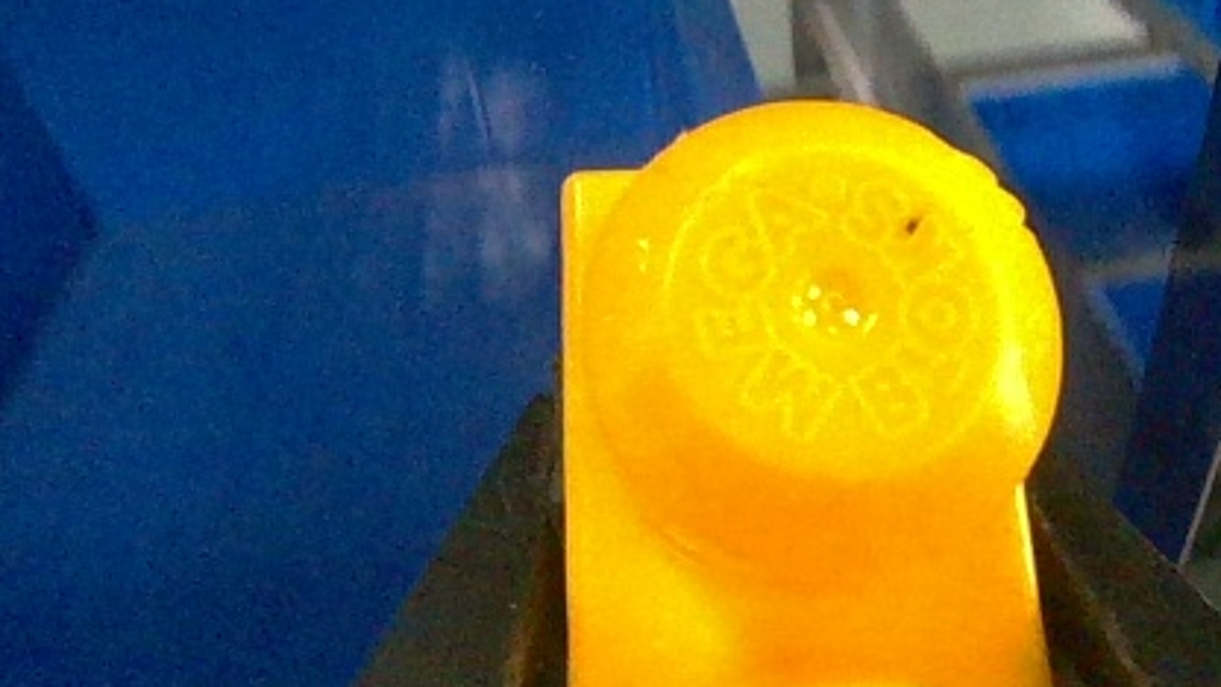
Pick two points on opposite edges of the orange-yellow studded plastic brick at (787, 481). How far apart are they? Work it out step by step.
Physical size ≈ 2.8 cm
Edges: (569, 485), (1024, 477)
Size in pixels = √((1024 - 569)² + (485 - 477)²) = 455 px
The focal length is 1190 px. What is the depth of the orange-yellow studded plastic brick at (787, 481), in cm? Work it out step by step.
Distance = focal length × physical size / size in pixels = 1190 × 2.8 / 455 = 7.3 cm
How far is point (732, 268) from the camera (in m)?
0.069
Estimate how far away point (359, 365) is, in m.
0.510
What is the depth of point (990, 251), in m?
0.070
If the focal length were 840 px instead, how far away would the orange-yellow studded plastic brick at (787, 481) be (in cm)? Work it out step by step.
Distance = focal length × physical size / size in pixels = 840 × 2.8 / 455 = 5.2 cm
